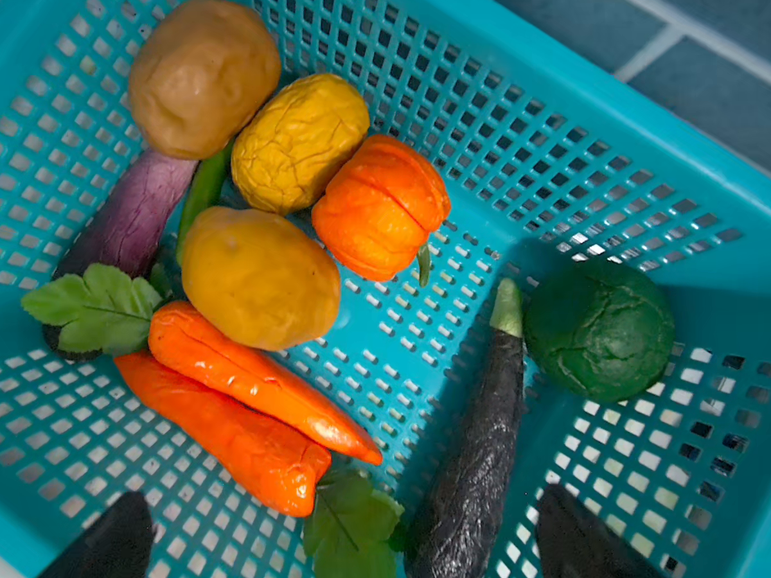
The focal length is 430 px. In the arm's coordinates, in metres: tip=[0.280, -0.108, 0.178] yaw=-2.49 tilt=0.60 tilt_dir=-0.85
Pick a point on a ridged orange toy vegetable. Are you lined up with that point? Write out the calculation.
Ridged orange toy vegetable: at (191, 347)
Going straight down, the gripper lands at: (344, 391)
Gap right in the image ≈ -0.081 m
Gap up in the image ≈ 0.025 m
Image right, in the arm's axes = (cos(yaw), sin(yaw)) = (cos(-2.49), sin(-2.49)) = (-0.795, -0.606)
Image up, in the arm's axes = (-sin(yaw), cos(yaw)) = (0.606, -0.795)
Move = gap right × image right + gap up × image up = -0.081 × (-0.795, -0.606) + 0.025 × (0.606, -0.795) = (0.080, 0.029) m
Goal = tip + move = (0.280, -0.108) + (0.080, 0.029) = (0.360, -0.079) m
Distance to move = √(0.080² + 0.029²) = 0.085 m
Lined up (within 0.02 m)? 0.085 ≥ 0.02, so no
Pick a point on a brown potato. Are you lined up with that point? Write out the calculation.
Brown potato: at (204, 77)
Going straight down, the gripper lands at: (344, 391)
Gap right in the image ≈ -0.064 m
Gap up in the image ≈ 0.145 m
Image right, in the arm's axes = (cos(yaw), sin(yaw)) = (cos(-2.49), sin(-2.49)) = (-0.795, -0.606)
Image up, in the arm's axes = (-sin(yaw), cos(yaw)) = (0.606, -0.795)
Move = gap right × image right + gap up × image up = -0.064 × (-0.795, -0.606) + 0.145 × (0.606, -0.795) = (0.139, -0.076) m
Goal = tip + move = (0.280, -0.108) + (0.139, -0.076) = (0.419, -0.184) m
Distance to move = √(0.139² + (-0.076)²) = 0.158 m
Lined up (within 0.02 m)? 0.158 ≥ 0.02, so no
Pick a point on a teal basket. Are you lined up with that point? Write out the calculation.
Teal basket: at (577, 173)
Going straight down, the gripper lands at: (344, 391)
Gap right in the image ≈ 0.111 m
Gap up in the image ≈ 0.103 m
Image right, in the arm's axes = (cos(yaw), sin(yaw)) = (cos(-2.49), sin(-2.49)) = (-0.795, -0.606)
Image up, in the arm's axes = (-sin(yaw), cos(yaw)) = (0.606, -0.795)
Move = gap right × image right + gap up × image up = 0.111 × (-0.795, -0.606) + 0.103 × (0.606, -0.795) = (-0.026, -0.149) m
Goal = tip + move = (0.280, -0.108) + (-0.026, -0.149) = (0.254, -0.257) m
Distance to move = √((-0.026)² + (-0.149)²) = 0.151 m
Lined up (within 0.02 m)? 0.151 ≥ 0.02, so no
